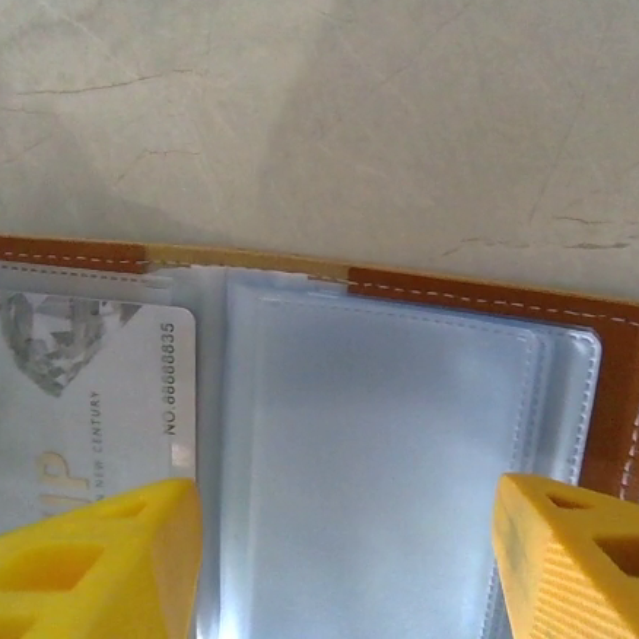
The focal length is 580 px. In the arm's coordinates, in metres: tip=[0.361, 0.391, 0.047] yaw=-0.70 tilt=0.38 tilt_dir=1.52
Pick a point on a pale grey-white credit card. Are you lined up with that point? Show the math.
Pale grey-white credit card: pixel (66, 371)
Going straight down, the gripper lands at: (368, 455)
Gap right in the picture ≈ -0.063 m
Gap up in the picture ≈ 0.015 m
Picture right, in the arm's axes = (cos(yaw), sin(yaw)) = (cos(-0.70), sin(-0.70)) = (0.765, -0.644)
Picture up, in the arm's axes = (-sin(yaw), cos(yaw)) = (0.644, 0.765)
Move = gap right × picture right + gap up × picture up = -0.063 × (0.765, -0.644) + 0.015 × (0.644, 0.765) = (-0.039, 0.052) m
Target = tip + move = (0.361, 0.391) + (-0.039, 0.052) = (0.322, 0.443) m
Length of the move = √((-0.039)² + 0.052²) = 0.065 m
Lined up (within 0.02 m)? 0.065 ≥ 0.02, so no
